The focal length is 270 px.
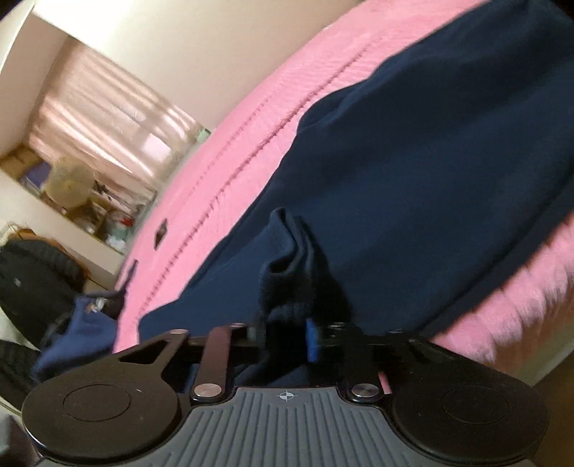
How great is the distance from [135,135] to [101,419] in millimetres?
2648

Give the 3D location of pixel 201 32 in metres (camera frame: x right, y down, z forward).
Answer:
(-0.478, -1.190, 1.070)

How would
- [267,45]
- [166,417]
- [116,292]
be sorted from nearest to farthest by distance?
[166,417]
[116,292]
[267,45]

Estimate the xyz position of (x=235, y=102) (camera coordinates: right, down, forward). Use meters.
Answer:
(-0.306, -0.854, 1.385)

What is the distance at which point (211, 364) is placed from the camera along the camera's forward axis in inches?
2.79

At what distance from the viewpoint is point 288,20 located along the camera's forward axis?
110.8 centimetres

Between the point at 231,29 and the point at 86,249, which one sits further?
the point at 86,249

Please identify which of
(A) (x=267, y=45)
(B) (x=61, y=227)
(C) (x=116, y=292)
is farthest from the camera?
(B) (x=61, y=227)

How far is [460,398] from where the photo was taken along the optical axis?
0.05m

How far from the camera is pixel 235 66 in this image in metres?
1.25

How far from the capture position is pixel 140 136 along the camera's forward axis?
2.05 metres

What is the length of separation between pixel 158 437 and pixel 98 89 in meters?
2.75

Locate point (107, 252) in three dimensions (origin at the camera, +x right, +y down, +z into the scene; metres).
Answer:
(-1.598, 0.013, 2.015)

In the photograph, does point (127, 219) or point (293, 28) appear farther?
point (127, 219)

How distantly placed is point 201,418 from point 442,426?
0.174 ft

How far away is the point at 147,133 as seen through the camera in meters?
2.04

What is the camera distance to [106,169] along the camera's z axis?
2.04m

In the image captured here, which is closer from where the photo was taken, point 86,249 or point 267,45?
point 267,45

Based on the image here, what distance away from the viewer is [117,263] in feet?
6.65

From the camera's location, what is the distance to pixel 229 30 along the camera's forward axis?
1099 millimetres

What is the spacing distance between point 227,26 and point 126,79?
124.5 centimetres

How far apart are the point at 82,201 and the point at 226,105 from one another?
4.998 feet

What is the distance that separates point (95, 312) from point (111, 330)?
10.2 cm
